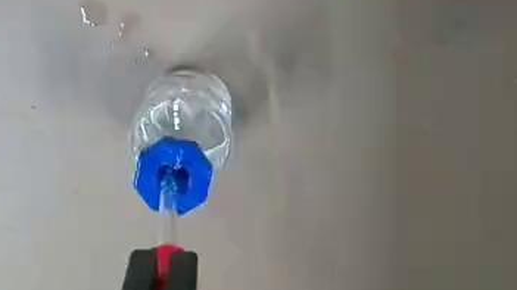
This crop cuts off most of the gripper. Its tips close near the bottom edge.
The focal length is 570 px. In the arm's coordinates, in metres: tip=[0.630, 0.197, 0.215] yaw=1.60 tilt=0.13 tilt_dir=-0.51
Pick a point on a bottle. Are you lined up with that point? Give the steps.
Bottle: at (181, 128)
Spot straight below the gripper: (195, 146)
Gap right in the picture ≈ -0.008 m
Gap up in the picture ≈ 0.001 m
Picture right, in the arm's axes = (cos(yaw), sin(yaw)) = (cos(1.60), sin(1.60)) = (-0.029, 1.000)
Picture up, in the arm's axes = (-sin(yaw), cos(yaw)) = (-1.000, -0.029)
Move = gap right × picture right + gap up × picture up = -0.008 × (-0.029, 1.000) + 0.001 × (-1.000, -0.029) = (-0.001, -0.008) m
Goal = tip + move = (0.630, 0.197) + (-0.001, -0.008) = (0.629, 0.189) m
Distance to move = √((-0.001)² + (-0.008)²) = 0.008 m
Lined up (within 0.02 m)? 0.008 < 0.02, so yes
